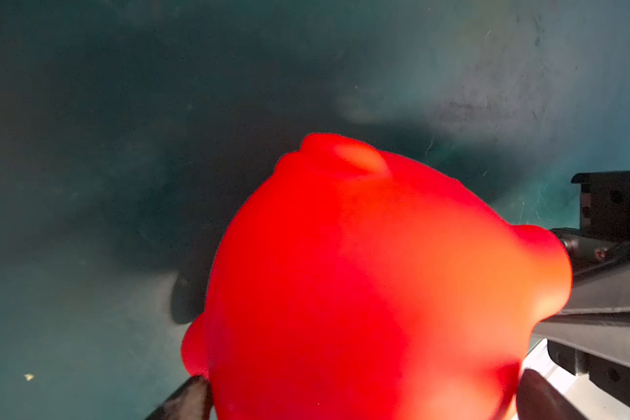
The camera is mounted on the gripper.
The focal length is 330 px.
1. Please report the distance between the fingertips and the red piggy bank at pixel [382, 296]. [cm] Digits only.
2.6
